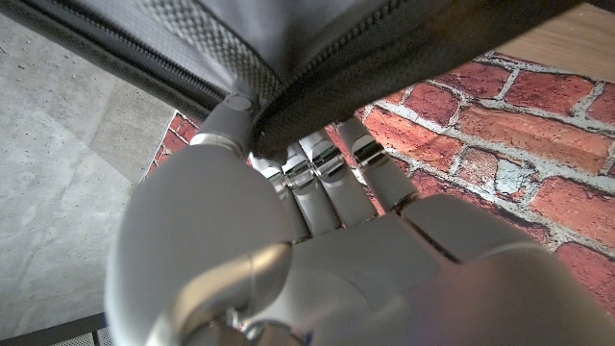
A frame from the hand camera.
the spot at 62,319 range from camera (cm)	98.2
distance camera to the spot at 513,160 (cm)	32.6
the spot at 86,132 depth from viewpoint (cm)	68.7
closer: the spot at 75,154 or the spot at 473,100	spot at 473,100
depth at the spot at 546,40 (cm)	29.6
